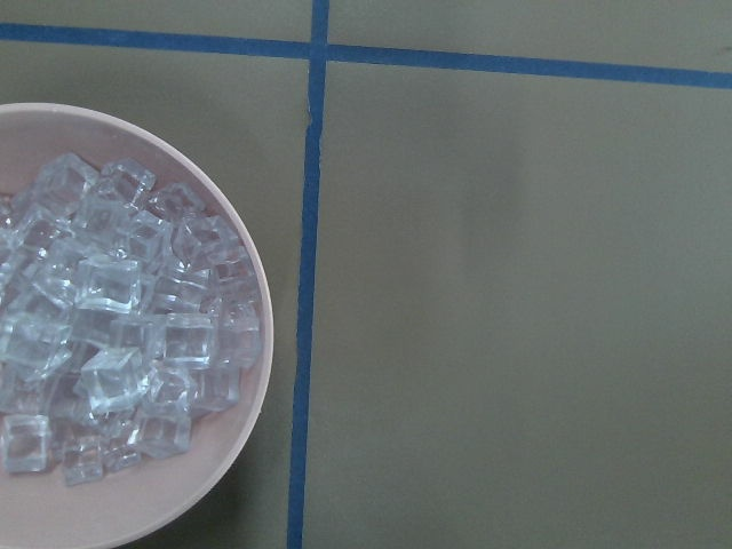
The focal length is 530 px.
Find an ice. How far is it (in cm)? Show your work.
Position in the image: (26, 434)
Edge pixels: (26, 415), (26, 471)
Size in the image = 471 - 415 = 56 px
True size ≈ 2.9 cm
Depth = focal length · true size / size in the image = 530 · 2.9 / 56 = 27.4 cm
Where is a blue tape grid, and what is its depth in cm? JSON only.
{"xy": [318, 52], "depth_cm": 32.7}
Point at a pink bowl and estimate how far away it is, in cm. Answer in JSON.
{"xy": [112, 511], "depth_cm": 26.1}
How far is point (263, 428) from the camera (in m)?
0.338
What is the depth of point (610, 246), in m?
0.343
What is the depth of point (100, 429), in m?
0.288
